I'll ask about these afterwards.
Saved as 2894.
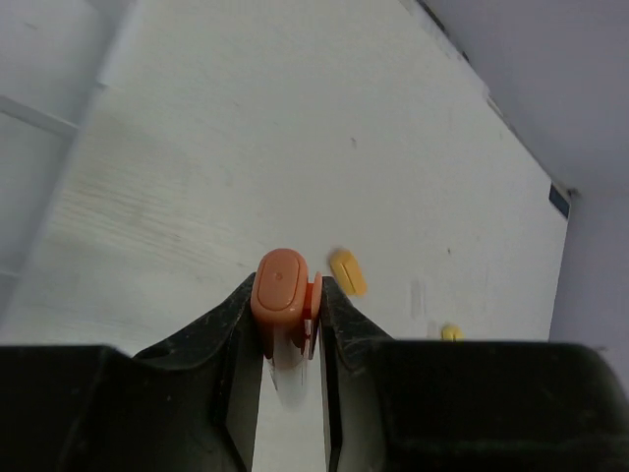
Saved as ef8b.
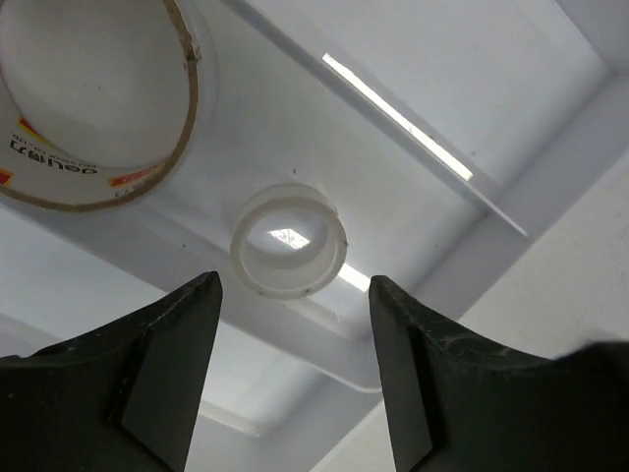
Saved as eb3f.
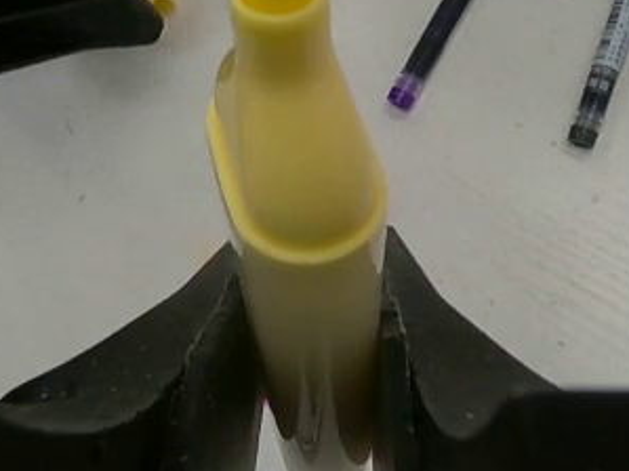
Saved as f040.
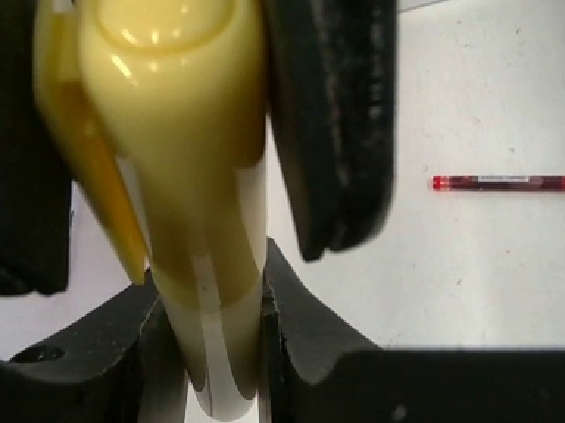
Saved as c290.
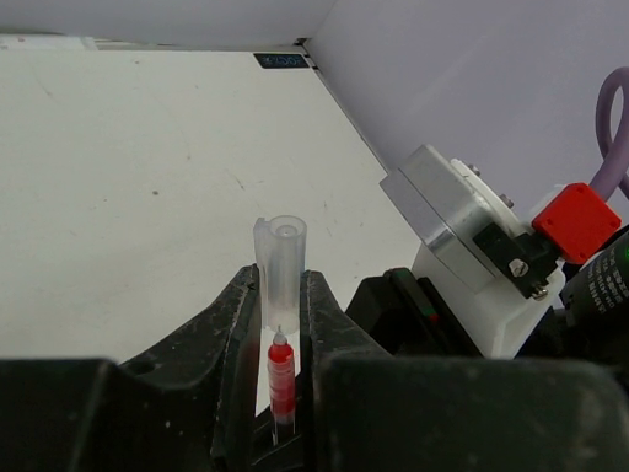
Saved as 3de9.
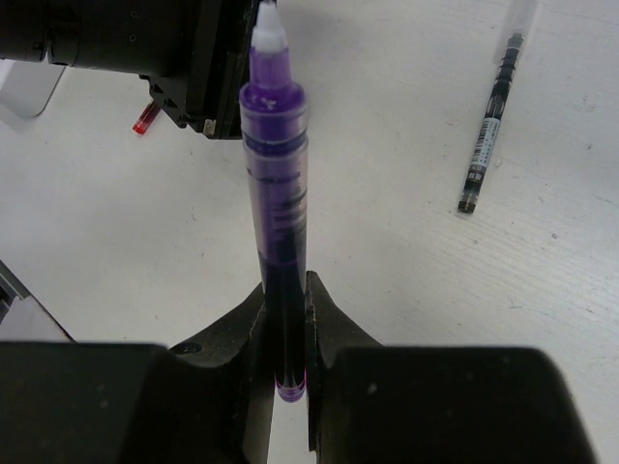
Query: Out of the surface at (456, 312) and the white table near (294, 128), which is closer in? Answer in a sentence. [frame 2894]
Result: The white table near (294, 128) is closest.
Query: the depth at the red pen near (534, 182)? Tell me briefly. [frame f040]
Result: About 36.1 cm from the camera.
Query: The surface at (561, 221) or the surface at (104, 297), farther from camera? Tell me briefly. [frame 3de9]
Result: the surface at (104, 297)
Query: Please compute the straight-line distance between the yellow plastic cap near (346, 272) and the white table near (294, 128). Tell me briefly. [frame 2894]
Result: Somewhere around 13.5 cm.
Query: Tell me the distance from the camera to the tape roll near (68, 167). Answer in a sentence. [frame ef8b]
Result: The camera is 15.1 cm from the tape roll near (68, 167).
